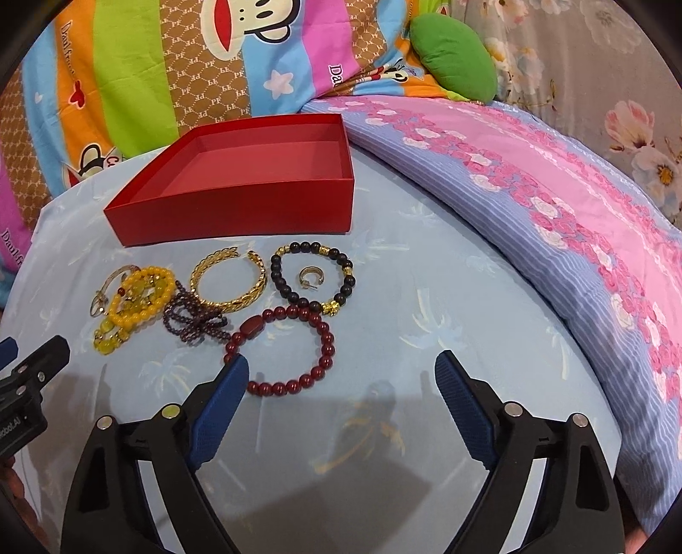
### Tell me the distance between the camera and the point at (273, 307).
17.0 cm

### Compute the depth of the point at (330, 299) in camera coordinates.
17.5 cm

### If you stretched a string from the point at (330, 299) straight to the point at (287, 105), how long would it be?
43.7 cm

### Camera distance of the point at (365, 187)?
27.1 cm

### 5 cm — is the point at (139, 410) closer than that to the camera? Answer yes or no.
no

